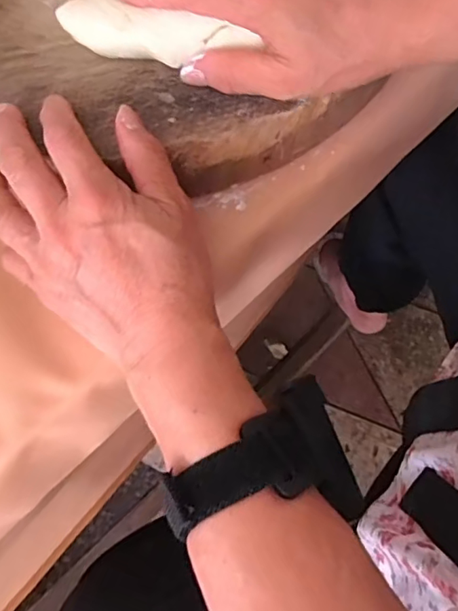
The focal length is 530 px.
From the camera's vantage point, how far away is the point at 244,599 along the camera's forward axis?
0.652ft

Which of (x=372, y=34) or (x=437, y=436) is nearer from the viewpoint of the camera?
(x=372, y=34)

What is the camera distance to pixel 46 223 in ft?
0.791

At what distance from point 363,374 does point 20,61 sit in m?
0.811

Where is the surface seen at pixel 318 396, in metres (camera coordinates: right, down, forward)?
(0.049, 0.048, 0.283)

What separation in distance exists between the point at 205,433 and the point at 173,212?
0.327 ft

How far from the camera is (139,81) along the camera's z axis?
28.4cm

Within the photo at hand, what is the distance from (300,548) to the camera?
197 millimetres

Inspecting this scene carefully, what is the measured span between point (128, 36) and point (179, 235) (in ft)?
0.367

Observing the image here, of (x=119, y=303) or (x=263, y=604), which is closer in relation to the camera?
(x=263, y=604)

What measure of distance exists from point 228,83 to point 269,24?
38mm

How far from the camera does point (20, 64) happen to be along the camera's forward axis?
295 mm

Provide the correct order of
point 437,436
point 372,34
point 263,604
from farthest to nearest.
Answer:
point 437,436, point 372,34, point 263,604

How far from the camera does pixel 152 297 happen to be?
0.239 m

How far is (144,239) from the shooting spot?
23.8 centimetres

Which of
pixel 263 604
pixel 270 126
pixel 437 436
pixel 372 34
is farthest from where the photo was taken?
pixel 437 436

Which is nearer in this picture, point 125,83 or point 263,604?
point 263,604

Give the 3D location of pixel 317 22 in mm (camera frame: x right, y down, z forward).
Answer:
(40, -126, 230)

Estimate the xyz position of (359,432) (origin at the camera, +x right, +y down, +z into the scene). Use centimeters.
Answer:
(23.1, 22.2, 92.9)

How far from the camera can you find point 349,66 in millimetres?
240

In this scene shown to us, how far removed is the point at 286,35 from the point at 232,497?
0.199 m

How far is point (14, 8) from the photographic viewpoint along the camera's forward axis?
31.0 centimetres

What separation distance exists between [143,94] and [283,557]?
22.9 cm
